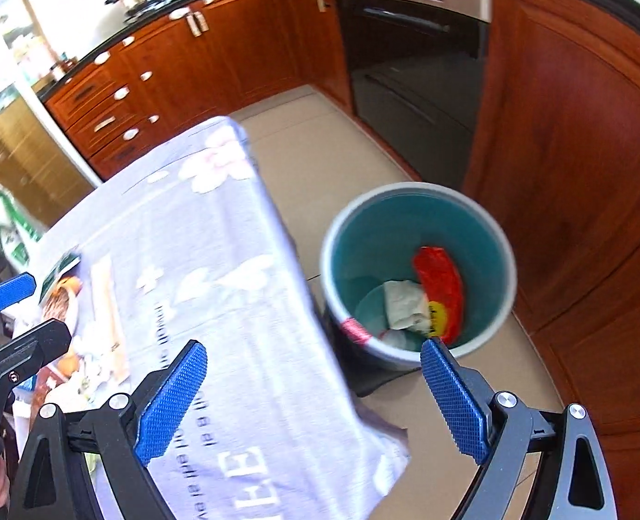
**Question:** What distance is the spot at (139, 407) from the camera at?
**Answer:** Approximately 6 centimeters.

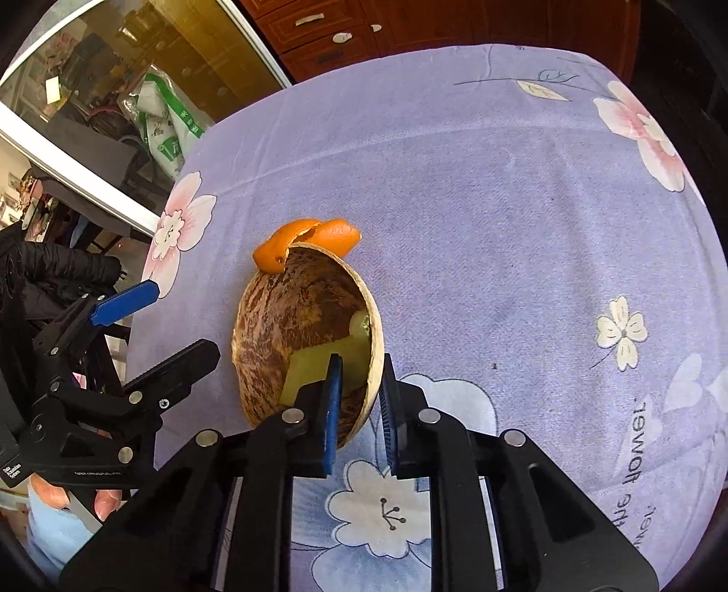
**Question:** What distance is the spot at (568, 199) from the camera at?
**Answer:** Approximately 13 centimeters.

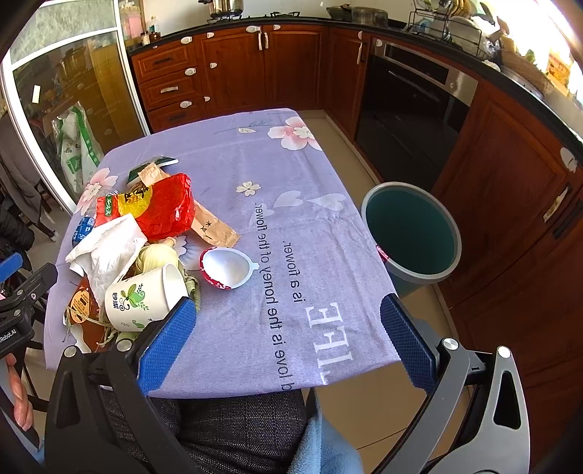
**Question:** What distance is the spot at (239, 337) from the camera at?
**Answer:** Approximately 23 centimeters.

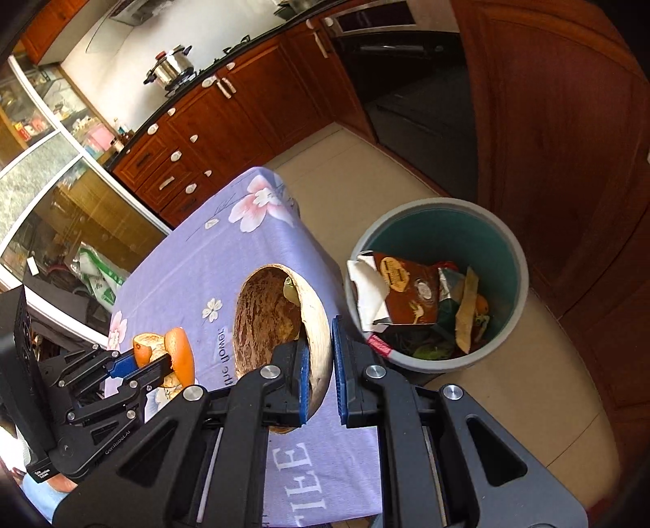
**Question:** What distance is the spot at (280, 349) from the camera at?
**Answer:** Approximately 9 centimeters.

